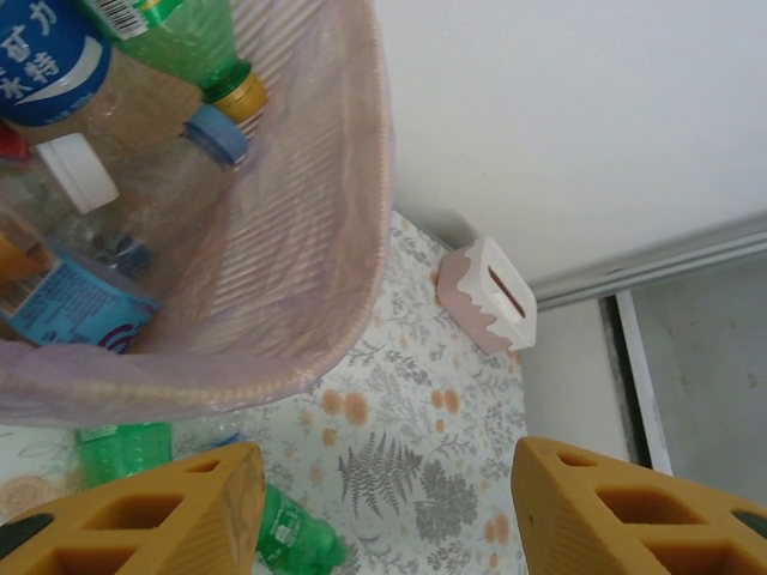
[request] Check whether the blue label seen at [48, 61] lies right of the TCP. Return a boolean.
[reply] False
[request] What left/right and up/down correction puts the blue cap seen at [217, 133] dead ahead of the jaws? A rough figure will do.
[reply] Left by 9 centimeters / up by 4 centimeters.
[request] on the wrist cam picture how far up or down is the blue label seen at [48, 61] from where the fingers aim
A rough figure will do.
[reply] Up by 7 centimeters.
